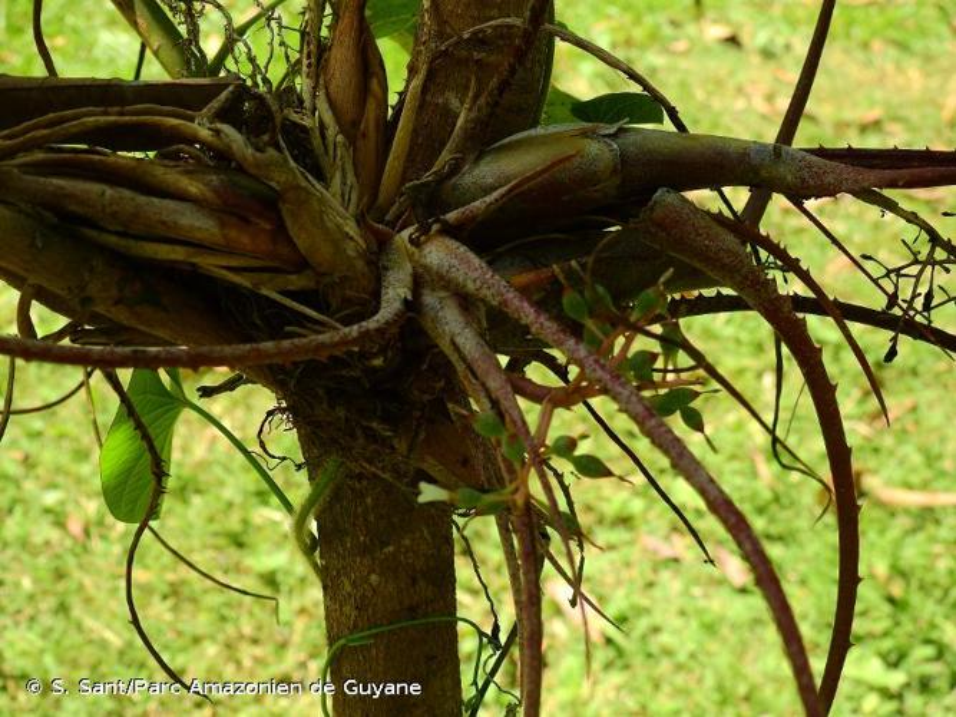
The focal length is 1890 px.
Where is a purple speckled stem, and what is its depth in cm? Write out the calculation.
Location: (791, 327)
Edge pixels: (675, 194), (834, 693)
Size in pixels = √((834 - 675)² + (693 - 194)²) = 524 px
Physical size ≈ 26.8 cm
Distance from the camera = focal length × physical size / size in pixels = 1890 × 26.8 / 524 = 96.7 cm
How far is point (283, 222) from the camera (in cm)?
95.7
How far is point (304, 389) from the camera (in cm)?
106.0
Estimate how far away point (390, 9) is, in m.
1.25
